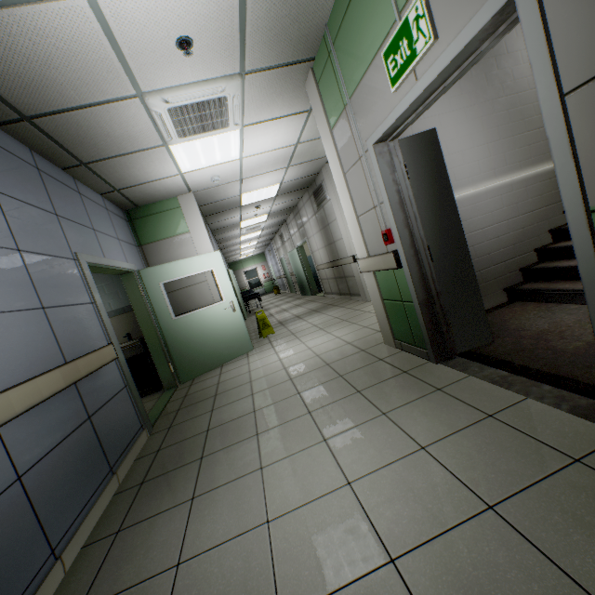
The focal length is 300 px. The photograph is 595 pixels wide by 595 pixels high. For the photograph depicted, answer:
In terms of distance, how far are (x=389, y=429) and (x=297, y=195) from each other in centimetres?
781

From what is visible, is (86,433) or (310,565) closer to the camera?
(310,565)

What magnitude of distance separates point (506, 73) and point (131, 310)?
6.79 meters

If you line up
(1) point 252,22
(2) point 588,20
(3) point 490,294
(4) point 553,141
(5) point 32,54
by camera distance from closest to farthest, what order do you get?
(2) point 588,20, (4) point 553,141, (5) point 32,54, (1) point 252,22, (3) point 490,294

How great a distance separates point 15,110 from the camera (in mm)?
2533

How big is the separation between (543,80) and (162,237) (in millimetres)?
5725

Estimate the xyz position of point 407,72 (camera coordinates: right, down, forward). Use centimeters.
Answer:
(72, -148, 196)

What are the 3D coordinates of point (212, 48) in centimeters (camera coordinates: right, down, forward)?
(-73, -214, 256)

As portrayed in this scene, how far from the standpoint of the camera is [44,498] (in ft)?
5.97

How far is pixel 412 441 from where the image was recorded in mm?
1908

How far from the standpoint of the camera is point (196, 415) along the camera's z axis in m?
3.55

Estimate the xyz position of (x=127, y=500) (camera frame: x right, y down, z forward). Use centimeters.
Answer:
(-131, 156, 229)

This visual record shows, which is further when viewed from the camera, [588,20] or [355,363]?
[355,363]

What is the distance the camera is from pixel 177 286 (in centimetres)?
577

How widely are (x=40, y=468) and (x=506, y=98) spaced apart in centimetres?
593

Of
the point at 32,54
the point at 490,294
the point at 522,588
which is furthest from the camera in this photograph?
the point at 490,294

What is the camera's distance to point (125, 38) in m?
2.21

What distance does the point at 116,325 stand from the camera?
5.52m

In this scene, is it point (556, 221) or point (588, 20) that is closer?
point (588, 20)

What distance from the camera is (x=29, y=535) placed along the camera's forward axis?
1.65 meters

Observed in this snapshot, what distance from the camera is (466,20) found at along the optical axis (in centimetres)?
152

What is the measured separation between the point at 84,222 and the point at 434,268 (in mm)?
4090

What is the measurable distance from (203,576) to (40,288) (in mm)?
2416
